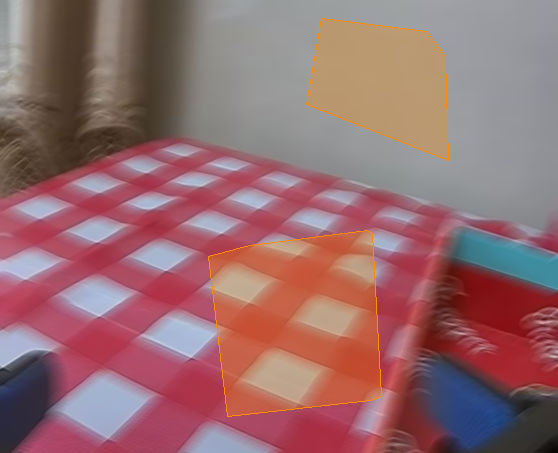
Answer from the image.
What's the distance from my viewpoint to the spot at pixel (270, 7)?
~55.8 centimetres.
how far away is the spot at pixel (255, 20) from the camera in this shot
~56.9 centimetres.
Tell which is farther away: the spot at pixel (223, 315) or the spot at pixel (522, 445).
The spot at pixel (223, 315).
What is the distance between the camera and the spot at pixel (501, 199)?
~52.3 centimetres.
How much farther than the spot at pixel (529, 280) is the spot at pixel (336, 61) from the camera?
~25.1 centimetres.
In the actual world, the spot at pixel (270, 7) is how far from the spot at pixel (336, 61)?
~9.4 centimetres.
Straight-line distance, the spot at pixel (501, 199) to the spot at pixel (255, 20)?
~31.8 centimetres.
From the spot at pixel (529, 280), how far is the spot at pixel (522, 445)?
~24.6 centimetres.
